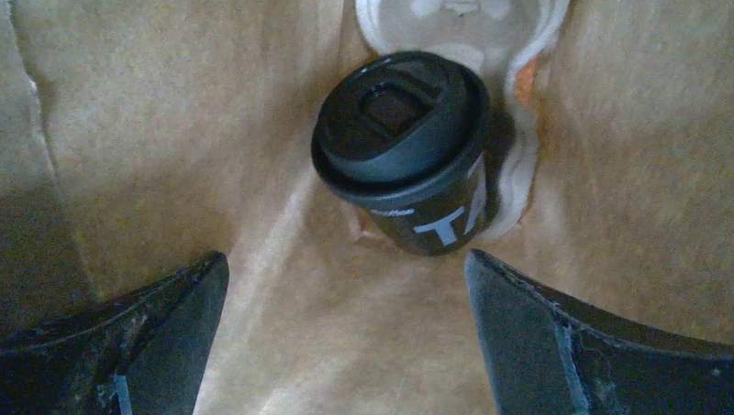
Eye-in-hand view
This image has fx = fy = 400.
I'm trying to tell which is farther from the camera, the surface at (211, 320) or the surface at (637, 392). Farther: the surface at (211, 320)
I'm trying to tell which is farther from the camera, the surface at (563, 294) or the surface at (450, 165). Farther: the surface at (450, 165)
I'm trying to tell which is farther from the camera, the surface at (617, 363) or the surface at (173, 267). Farther: the surface at (173, 267)
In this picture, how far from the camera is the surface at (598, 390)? About 2.8 inches.
